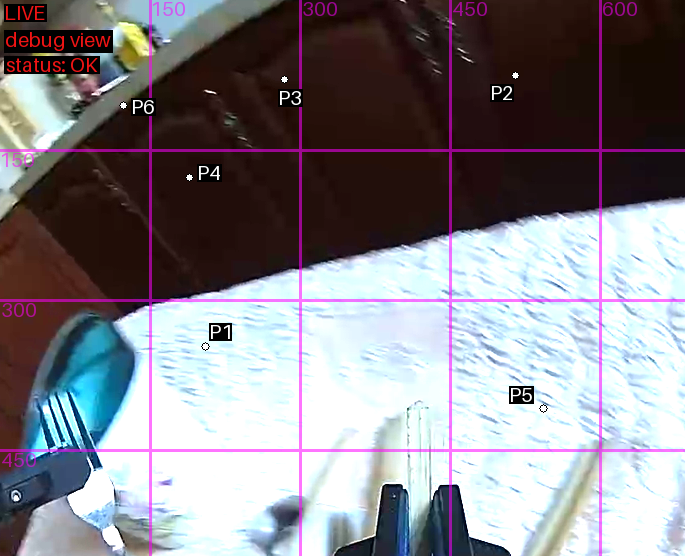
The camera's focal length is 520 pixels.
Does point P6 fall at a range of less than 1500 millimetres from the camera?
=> yep
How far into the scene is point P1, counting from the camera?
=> 444 millimetres
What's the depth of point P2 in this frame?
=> 768 millimetres
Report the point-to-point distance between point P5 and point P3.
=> 801 millimetres
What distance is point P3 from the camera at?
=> 889 millimetres
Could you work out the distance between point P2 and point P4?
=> 696 millimetres
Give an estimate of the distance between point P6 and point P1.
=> 781 millimetres
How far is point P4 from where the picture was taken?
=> 1100 millimetres
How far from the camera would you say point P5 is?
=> 243 millimetres
